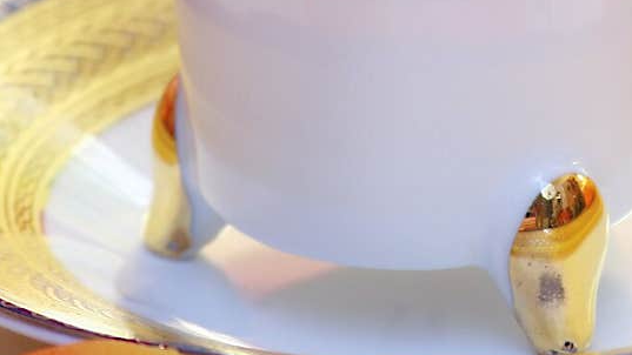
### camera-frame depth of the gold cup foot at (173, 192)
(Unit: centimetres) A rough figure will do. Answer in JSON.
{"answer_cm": 34}

